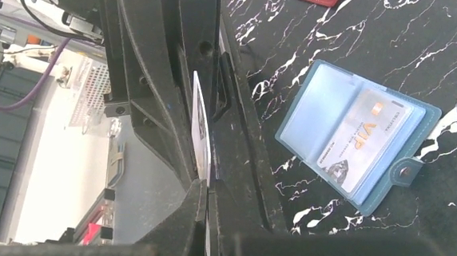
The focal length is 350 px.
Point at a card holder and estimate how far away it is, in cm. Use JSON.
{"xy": [321, 109], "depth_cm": 36.4}
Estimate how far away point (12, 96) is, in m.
2.587
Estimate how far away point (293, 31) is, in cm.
45.9
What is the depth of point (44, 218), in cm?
222.7
